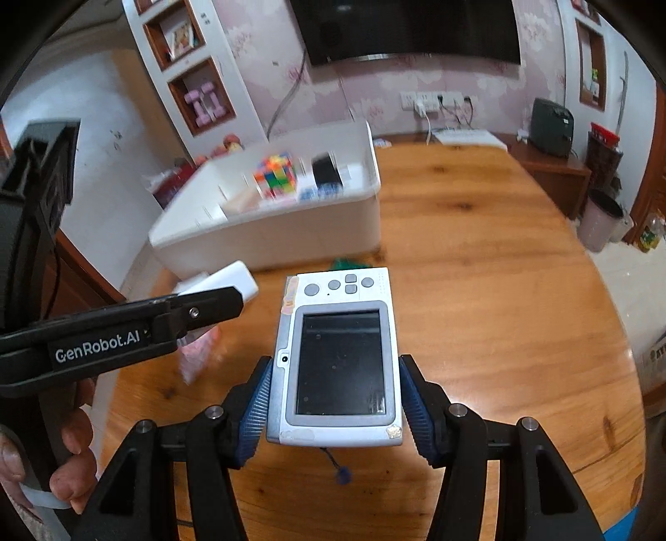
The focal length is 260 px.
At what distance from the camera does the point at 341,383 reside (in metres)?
0.095

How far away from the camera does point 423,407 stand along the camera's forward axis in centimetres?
7.6

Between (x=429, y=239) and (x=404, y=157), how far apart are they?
22.8cm

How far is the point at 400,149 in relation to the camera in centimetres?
42.7

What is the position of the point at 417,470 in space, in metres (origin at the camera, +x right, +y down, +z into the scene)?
(0.058, 0.127, 0.147)

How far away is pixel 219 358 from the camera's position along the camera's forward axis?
241 mm

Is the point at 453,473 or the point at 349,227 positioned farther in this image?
the point at 349,227

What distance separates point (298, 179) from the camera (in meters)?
0.419

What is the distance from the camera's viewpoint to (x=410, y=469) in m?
0.149

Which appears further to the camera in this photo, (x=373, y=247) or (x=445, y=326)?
(x=373, y=247)

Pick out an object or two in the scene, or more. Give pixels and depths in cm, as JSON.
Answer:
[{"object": "dark screen", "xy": [339, 353], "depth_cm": 10.2}]

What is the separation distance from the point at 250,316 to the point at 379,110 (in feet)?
4.140

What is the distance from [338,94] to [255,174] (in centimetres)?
100.5

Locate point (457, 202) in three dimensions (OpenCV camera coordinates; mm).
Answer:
(162, -124, 303)

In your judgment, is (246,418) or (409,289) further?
(409,289)

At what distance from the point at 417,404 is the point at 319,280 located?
0.071 m

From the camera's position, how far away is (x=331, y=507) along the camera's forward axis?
141mm

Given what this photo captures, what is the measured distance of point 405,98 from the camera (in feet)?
3.176
